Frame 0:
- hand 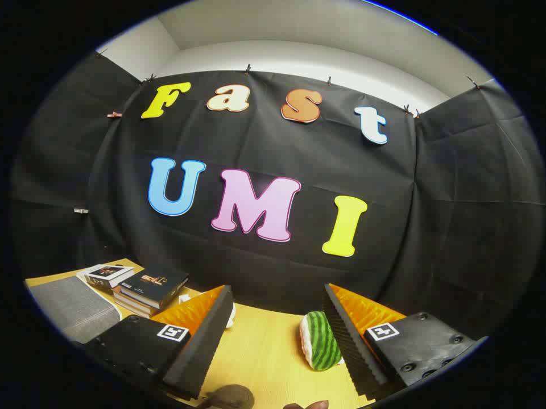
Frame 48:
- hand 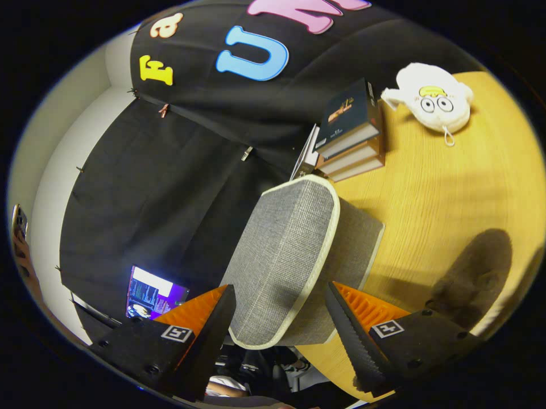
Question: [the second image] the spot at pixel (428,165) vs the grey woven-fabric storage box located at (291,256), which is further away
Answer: The spot at pixel (428,165).

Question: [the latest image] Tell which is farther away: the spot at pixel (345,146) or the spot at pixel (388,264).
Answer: The spot at pixel (345,146).

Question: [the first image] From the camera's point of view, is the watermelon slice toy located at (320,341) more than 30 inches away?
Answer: No.

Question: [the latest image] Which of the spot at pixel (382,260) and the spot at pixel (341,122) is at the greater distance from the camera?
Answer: The spot at pixel (341,122).

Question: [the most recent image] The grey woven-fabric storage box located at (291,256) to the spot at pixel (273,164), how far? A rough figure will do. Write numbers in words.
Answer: Forty-one inches.

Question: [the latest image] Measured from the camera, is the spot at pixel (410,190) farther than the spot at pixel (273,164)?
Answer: No.

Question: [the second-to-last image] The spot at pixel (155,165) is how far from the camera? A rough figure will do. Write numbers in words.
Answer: Thirty-three inches.

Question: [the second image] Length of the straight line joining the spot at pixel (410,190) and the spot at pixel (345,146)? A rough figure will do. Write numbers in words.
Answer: Six inches.

